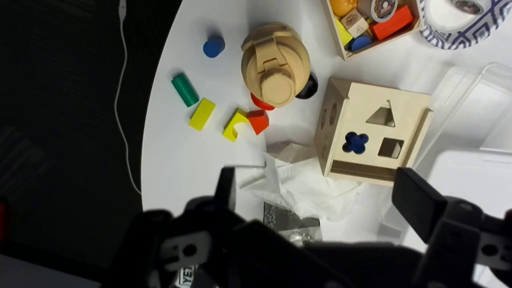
Determine whether the wooden shape-sorter box or the bottle is closer to the camera.
The bottle.
width of the bottle? I need it in m.
0.087 meters.
